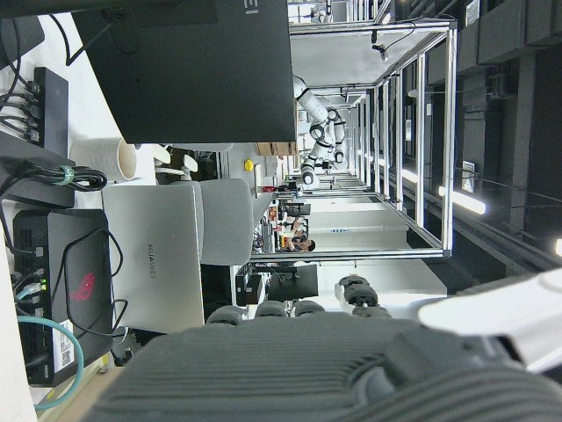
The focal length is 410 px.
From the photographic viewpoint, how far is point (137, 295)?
0.845 m

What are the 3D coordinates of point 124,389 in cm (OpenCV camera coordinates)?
(-3.4, 3.8, 8.8)

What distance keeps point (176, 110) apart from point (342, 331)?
2.176 feet

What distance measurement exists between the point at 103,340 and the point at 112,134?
42.6 cm

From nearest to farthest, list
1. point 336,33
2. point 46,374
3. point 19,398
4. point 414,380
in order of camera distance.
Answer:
point 414,380 → point 19,398 → point 46,374 → point 336,33

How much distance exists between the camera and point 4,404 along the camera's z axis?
1.534ft

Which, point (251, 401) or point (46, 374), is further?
point (46, 374)

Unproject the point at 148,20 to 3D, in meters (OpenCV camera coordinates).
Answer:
(-0.194, -0.281, 0.591)

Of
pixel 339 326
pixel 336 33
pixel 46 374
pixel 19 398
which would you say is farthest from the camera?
pixel 336 33

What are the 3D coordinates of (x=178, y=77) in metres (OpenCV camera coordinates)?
(-0.166, -0.219, 0.655)

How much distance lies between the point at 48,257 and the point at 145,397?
63.7cm

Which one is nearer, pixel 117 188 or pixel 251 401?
pixel 251 401

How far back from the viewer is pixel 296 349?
3.78 inches

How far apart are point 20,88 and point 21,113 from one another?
0.127ft

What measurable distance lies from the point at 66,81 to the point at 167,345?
2.428 feet

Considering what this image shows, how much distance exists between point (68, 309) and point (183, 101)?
394 mm

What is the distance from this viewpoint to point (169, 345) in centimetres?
10.4

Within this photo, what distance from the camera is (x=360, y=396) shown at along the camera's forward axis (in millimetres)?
77

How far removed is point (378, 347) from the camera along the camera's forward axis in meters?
0.095

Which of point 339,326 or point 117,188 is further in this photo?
point 117,188

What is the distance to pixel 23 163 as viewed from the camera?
0.566 m

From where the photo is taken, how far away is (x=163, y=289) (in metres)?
0.835

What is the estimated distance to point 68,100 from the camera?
0.712 m
